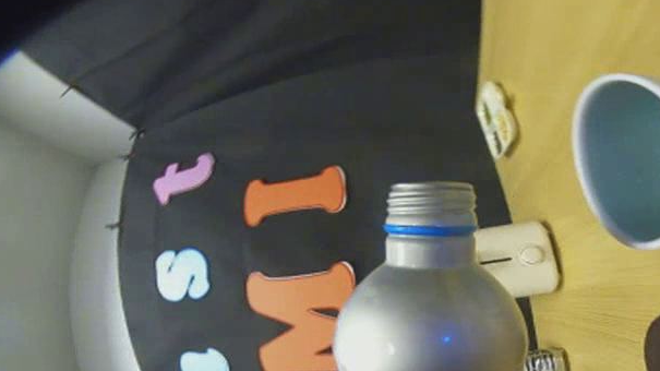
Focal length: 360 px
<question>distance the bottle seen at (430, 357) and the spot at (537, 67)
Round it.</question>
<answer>~41 cm</answer>
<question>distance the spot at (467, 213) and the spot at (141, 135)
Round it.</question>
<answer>~135 cm</answer>
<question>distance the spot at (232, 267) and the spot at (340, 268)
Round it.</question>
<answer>~30 cm</answer>
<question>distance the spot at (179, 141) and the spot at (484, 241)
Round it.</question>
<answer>~99 cm</answer>
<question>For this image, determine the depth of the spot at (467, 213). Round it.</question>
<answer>~10 cm</answer>
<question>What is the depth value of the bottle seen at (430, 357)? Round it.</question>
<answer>~8 cm</answer>
